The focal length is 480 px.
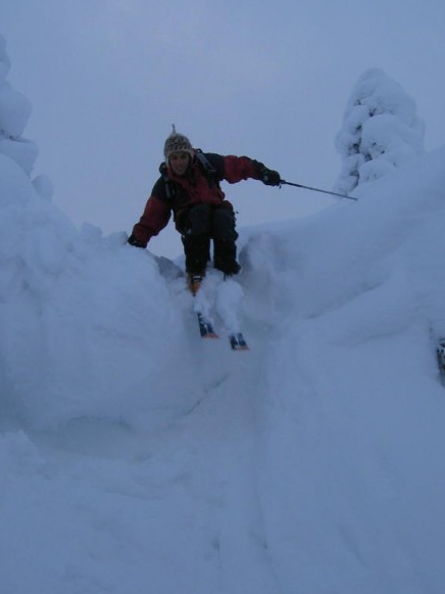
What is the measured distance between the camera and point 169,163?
17.0ft

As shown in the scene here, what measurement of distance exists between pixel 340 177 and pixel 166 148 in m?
14.2

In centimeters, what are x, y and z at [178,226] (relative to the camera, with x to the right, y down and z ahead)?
(-49, -78, 532)

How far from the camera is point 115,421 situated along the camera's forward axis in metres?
3.62

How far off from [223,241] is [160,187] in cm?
108

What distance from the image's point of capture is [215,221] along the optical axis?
16.1ft

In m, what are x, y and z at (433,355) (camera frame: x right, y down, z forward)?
(1.48, 0.41, 3.35)

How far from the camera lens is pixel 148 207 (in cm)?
534

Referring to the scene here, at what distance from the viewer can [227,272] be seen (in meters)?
4.89

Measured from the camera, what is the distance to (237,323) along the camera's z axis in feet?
13.7

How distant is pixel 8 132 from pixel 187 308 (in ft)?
32.7

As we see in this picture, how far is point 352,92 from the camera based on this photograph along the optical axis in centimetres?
1776

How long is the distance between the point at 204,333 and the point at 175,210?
1.86 m

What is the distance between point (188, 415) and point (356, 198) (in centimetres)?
331

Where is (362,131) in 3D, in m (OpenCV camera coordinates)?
(4.98, -5.86, 16.94)

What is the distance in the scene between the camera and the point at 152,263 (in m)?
4.57

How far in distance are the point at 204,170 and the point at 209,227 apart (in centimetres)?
78

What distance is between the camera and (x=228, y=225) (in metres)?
4.86
